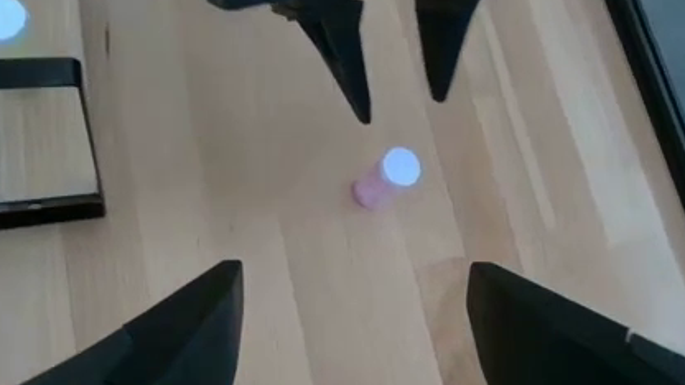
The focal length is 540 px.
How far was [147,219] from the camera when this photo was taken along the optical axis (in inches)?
13.60

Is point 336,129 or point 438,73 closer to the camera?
point 438,73

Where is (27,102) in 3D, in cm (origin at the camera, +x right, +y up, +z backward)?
(-18.2, 5.2, -29.5)

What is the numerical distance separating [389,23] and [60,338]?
0.349 meters

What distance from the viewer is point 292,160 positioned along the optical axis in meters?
0.394

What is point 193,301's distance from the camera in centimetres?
8.4

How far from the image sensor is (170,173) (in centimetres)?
36.0

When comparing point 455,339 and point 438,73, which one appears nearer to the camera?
point 438,73

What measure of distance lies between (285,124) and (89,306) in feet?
0.611

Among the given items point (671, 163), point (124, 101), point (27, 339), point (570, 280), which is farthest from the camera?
point (671, 163)

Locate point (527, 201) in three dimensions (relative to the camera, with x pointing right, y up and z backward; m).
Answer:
(0.154, -0.008, -0.458)

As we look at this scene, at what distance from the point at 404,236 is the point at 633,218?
229mm

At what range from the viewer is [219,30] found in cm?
40.5

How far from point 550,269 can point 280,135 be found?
24.4 cm

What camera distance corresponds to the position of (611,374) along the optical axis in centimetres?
6.8

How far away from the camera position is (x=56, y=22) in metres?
0.316

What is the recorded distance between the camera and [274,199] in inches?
15.00

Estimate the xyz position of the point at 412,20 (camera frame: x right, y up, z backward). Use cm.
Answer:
(6.0, 15.0, -47.2)

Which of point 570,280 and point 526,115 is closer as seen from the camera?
point 570,280

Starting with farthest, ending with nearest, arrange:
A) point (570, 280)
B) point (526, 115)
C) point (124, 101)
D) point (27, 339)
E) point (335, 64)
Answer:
point (526, 115) > point (570, 280) > point (124, 101) > point (27, 339) > point (335, 64)

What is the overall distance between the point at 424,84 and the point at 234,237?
20.9 centimetres

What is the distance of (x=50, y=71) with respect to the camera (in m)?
0.173

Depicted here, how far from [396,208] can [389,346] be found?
0.103 meters
